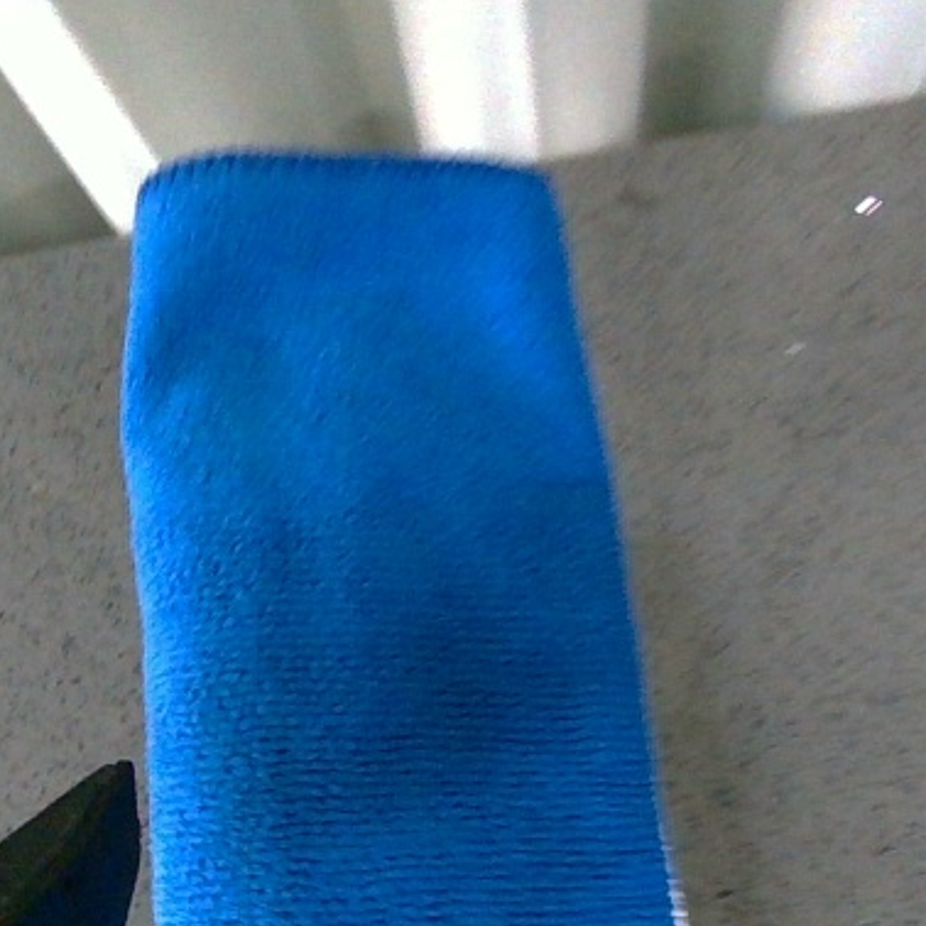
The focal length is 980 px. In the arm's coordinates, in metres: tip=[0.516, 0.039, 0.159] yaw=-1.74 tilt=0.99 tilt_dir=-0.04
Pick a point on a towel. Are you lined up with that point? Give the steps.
Towel: at (393, 687)
Spot straight below the gripper: (557, 908)
Error right in the picture ≈ -0.026 m
Error up in the picture ≈ 0.036 m
Picture right, in the arm's axes = (cos(yaw), sin(yaw)) = (cos(-1.74), sin(-1.74)) = (-0.168, -0.986)
Picture up, in the arm's axes = (-sin(yaw), cos(yaw)) = (0.986, -0.168)
Move = error right · picture right + error up · picture up = -0.026 · (-0.168, -0.986) + 0.036 · (0.986, -0.168) = (0.040, 0.020) m
Target = tip + move = (0.516, 0.039) + (0.040, 0.020) = (0.556, 0.059) m
Length of the move = √(0.040² + 0.020²) = 0.045 m
Lined up (within 0.02 m)? 0.045 ≥ 0.02, so no
